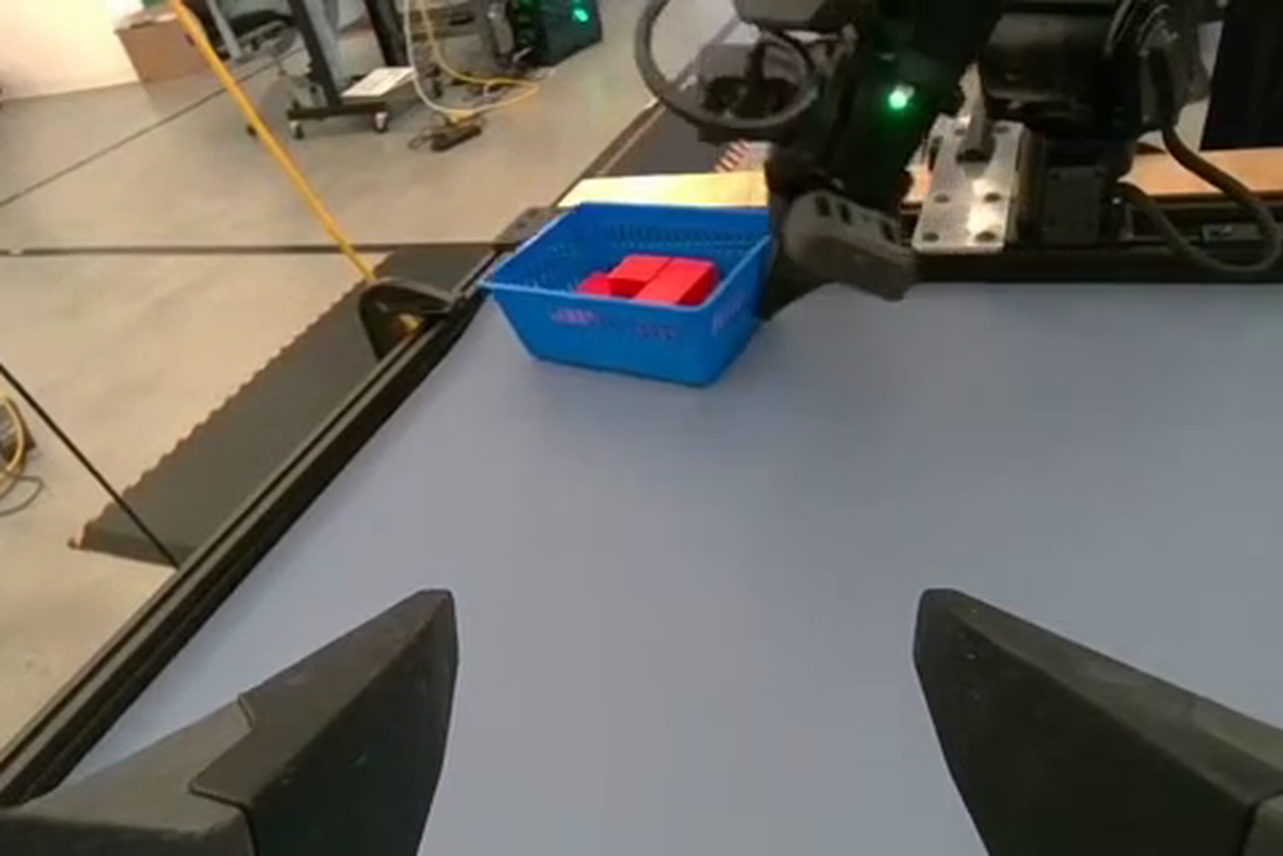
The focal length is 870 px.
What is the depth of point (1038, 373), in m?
0.426
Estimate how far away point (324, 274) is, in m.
2.908
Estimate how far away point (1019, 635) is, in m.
0.089
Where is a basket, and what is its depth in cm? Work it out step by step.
Location: (664, 343)
Edges: (487, 286), (754, 298)
Span in pixels = sqrt((754 - 487)^2 + (298 - 286)^2) = 267 px
True span: about 15.7 cm
Distance = focal length * true span / span in pixels = 870 * 15.7 / 267 = 51.2 cm
